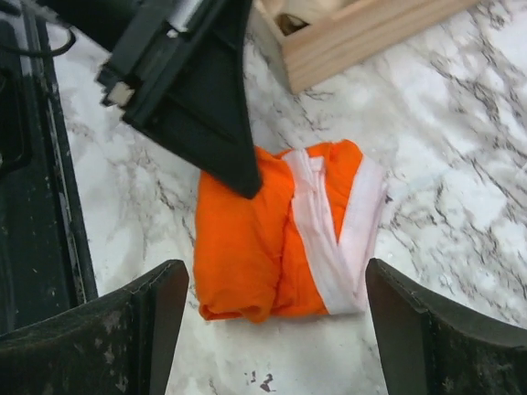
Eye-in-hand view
is it lined up with the underwear within 2 centimeters or not
Yes or no?
Answer:
No.
Ignoring left-right and up-down, how far ahead of the fingers along the approach axis is the underwear? (Unit: cm) Reply in plain English.
Answer:
Moving straight along its axis, the tool tip reaches the level of the underwear after 4.2 centimeters.
